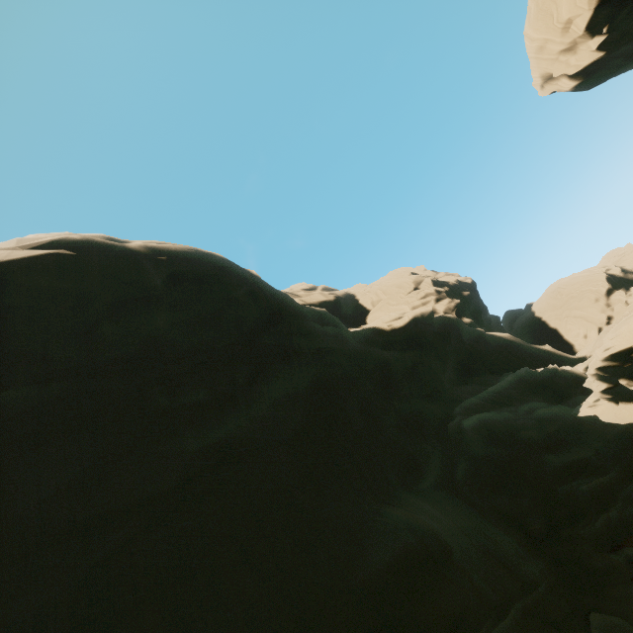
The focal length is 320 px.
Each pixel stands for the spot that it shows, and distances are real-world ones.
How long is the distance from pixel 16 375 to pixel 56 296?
468 centimetres

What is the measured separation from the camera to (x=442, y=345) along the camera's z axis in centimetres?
3647

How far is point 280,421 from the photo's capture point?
68.7ft

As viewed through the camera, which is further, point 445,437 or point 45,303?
point 445,437

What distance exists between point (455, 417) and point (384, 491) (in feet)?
28.4

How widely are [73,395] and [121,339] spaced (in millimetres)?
5021

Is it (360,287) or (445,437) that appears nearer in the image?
(445,437)

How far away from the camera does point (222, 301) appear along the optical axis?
24.5 metres

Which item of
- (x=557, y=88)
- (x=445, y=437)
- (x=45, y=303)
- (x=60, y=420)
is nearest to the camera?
(x=60, y=420)

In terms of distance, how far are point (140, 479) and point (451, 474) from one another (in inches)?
762

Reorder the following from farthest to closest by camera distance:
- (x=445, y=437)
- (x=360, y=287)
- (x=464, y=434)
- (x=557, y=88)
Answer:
(x=360, y=287) > (x=557, y=88) > (x=445, y=437) > (x=464, y=434)

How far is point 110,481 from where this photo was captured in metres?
13.6

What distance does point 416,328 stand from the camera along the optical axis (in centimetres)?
3644

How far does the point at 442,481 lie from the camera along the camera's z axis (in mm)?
21594

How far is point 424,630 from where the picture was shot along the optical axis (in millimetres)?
10914

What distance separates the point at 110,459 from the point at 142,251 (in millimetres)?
15932

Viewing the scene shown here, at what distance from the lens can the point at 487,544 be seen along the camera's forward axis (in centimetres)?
1582

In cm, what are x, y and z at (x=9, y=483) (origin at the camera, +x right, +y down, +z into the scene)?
(-1121, 608, 1155)

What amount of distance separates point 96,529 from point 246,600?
20.8 ft

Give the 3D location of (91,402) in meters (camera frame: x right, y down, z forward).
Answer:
(-10.84, 4.12, 15.24)

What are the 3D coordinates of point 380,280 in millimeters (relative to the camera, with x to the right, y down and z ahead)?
(14021, -7934, 69562)

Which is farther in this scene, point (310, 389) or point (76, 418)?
point (310, 389)

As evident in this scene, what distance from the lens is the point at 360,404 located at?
24.1 m
